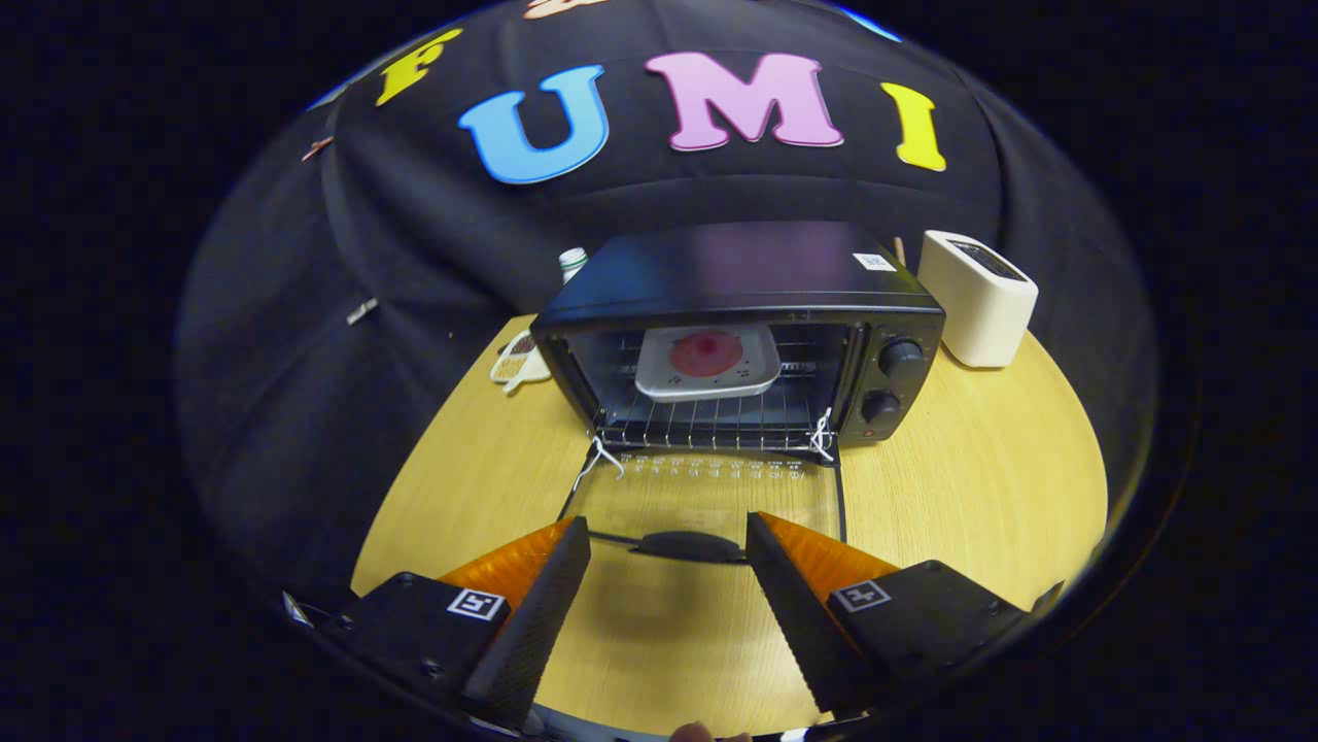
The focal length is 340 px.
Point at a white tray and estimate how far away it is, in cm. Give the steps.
Location: (665, 384)
Endpoints: (637, 367), (779, 358)
Span in pixels = √((779 − 637)² + (367 − 358)²) = 142 px
Real span ≈ 14.8 cm
Depth = focal length × real span ÷ span in pixels = 340 × 14.8 ÷ 142 = 35.4 cm
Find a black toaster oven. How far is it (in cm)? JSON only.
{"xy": [738, 336], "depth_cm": 36.7}
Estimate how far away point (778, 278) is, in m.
0.233
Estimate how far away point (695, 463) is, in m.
0.350
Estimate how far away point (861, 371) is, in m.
0.227
